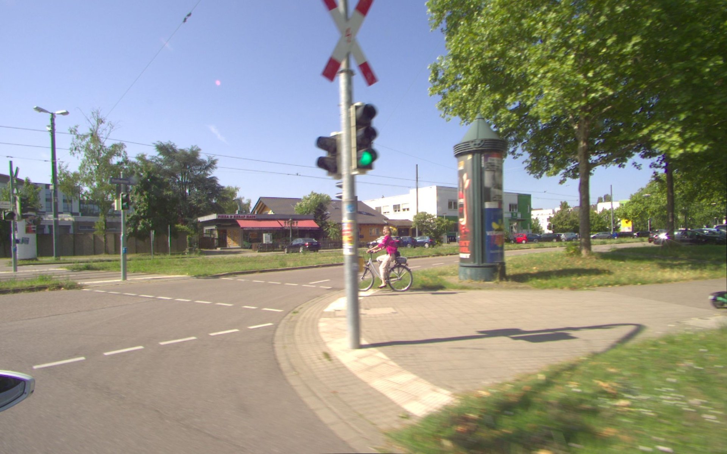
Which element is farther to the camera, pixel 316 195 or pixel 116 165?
pixel 316 195

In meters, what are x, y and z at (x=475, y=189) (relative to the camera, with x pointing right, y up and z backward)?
(3.54, 1.37, -11.85)

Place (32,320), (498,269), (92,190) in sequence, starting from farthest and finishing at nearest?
(92,190) > (498,269) > (32,320)

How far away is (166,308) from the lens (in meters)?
8.18

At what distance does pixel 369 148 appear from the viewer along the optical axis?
4832mm

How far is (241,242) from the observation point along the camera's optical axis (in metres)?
44.0

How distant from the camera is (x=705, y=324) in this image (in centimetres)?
629

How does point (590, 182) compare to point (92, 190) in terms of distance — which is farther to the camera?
point (92, 190)

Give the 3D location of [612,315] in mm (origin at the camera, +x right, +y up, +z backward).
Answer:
(4752, -1500, -7121)

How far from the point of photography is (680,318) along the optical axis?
6680 mm

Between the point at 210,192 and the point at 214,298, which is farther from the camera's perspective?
the point at 210,192

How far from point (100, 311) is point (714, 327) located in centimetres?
1143

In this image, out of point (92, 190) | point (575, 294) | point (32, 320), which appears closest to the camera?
point (32, 320)

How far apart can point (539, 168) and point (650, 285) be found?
1250cm

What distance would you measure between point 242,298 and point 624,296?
9829 millimetres

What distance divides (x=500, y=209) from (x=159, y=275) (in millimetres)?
13080

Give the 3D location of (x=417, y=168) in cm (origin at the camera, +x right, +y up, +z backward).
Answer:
(755, 901, -5302)

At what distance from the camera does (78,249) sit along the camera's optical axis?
39664 millimetres

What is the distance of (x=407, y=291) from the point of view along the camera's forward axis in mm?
10388

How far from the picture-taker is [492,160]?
38.8ft

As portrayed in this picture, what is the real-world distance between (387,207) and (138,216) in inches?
1781

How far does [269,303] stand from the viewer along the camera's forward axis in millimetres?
8922

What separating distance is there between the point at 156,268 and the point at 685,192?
38.3 metres
